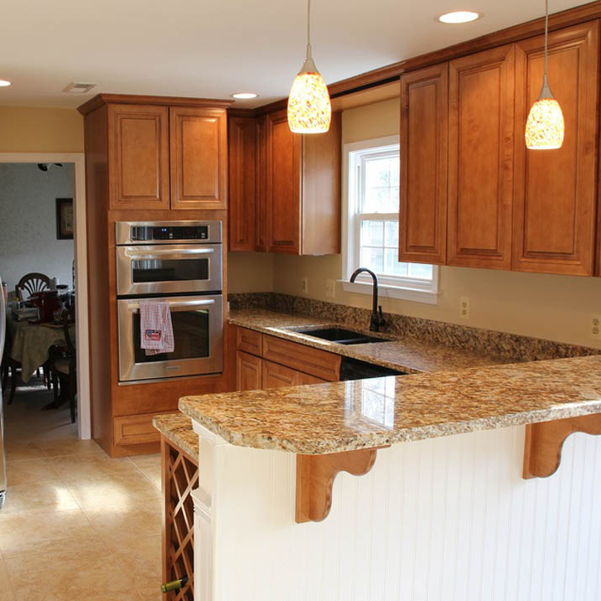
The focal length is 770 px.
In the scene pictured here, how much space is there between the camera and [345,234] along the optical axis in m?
5.16

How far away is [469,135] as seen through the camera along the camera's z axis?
11.2ft

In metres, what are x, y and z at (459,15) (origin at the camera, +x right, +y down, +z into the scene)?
(0.61, -1.09, 2.96)

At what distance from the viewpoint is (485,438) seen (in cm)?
213

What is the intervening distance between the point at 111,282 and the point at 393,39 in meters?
2.52

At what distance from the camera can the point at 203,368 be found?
17.3 ft

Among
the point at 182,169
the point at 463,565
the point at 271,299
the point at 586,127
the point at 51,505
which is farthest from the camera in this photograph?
the point at 271,299

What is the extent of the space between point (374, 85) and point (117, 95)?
1.66 m

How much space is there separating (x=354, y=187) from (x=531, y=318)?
183 centimetres

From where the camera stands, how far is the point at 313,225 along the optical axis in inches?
202

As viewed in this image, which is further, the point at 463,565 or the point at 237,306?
the point at 237,306

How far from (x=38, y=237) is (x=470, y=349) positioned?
6.47 m

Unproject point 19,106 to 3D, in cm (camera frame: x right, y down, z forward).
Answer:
(-193, -133, 529)

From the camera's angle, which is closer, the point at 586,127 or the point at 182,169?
the point at 586,127

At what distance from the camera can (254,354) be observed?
5063 millimetres

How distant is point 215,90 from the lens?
186 inches

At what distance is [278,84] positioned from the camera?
4443 mm

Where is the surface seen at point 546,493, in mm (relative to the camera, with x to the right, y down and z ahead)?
(718, 564, 2254)

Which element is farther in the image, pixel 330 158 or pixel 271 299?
pixel 271 299

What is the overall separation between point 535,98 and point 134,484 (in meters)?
3.14

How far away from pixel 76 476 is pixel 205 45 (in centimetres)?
278

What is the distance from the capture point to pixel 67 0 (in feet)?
9.05

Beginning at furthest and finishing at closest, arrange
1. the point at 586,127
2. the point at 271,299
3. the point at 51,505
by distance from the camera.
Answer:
1. the point at 271,299
2. the point at 51,505
3. the point at 586,127
